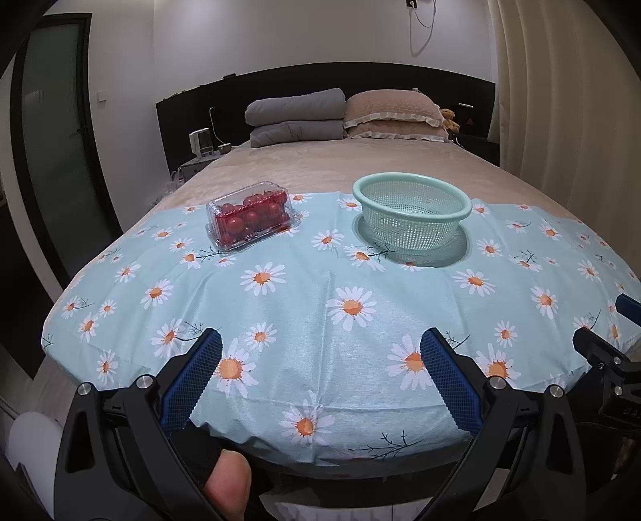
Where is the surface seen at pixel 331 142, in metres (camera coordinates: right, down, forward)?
(0.063, -0.648, 1.249)

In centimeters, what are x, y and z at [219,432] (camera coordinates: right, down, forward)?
(-10.7, 18.2, 20.2)

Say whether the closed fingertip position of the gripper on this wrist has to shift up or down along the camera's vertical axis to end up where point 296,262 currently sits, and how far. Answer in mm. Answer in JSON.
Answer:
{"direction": "up", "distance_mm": 33}

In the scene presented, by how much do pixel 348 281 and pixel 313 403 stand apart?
16.3cm

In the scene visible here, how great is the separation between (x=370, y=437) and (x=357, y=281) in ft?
0.64

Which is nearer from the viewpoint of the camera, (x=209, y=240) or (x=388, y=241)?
(x=388, y=241)

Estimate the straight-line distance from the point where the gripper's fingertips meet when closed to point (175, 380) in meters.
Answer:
0.08

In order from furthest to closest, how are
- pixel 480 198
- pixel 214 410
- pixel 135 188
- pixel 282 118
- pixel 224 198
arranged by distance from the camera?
pixel 135 188, pixel 282 118, pixel 480 198, pixel 224 198, pixel 214 410

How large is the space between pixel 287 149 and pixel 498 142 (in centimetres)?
166.4

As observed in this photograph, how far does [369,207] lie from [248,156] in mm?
1017

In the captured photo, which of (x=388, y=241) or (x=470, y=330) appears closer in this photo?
(x=470, y=330)

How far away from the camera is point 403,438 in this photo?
0.18 metres

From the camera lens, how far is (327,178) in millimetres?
694

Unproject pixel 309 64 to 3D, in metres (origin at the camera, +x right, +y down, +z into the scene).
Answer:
(-0.083, -1.497, 1.443)

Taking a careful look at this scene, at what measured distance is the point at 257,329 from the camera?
279 mm

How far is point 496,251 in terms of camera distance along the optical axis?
0.36m

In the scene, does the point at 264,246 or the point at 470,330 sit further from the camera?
the point at 264,246

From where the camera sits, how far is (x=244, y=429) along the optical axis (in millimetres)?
201

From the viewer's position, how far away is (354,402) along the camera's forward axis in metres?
0.21

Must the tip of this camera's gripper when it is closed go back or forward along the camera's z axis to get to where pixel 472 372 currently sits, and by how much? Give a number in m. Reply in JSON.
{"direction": "back", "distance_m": 0.063}

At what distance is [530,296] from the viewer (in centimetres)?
26.5

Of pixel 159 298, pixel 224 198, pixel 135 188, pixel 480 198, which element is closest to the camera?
pixel 159 298

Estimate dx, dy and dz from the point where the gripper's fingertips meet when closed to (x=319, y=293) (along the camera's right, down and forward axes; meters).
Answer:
(-0.001, 0.005, 0.181)

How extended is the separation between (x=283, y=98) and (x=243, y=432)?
165.3cm

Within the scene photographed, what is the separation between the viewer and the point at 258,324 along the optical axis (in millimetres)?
283

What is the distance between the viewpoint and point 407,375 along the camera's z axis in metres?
0.22

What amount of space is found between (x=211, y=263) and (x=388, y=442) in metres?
0.36
